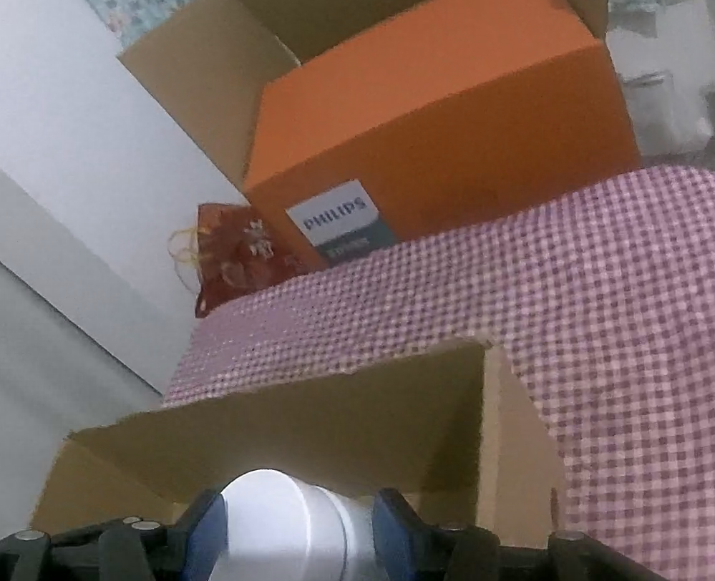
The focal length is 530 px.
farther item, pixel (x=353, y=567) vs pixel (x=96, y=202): Pixel (x=96, y=202)
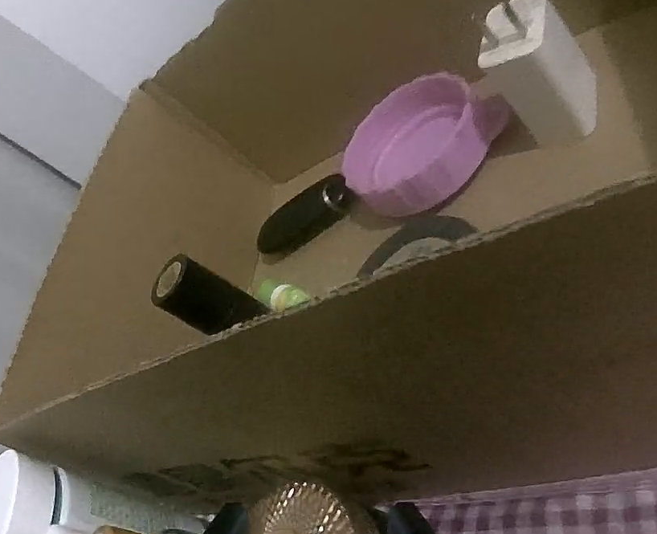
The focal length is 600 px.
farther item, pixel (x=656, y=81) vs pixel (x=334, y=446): Pixel (x=656, y=81)
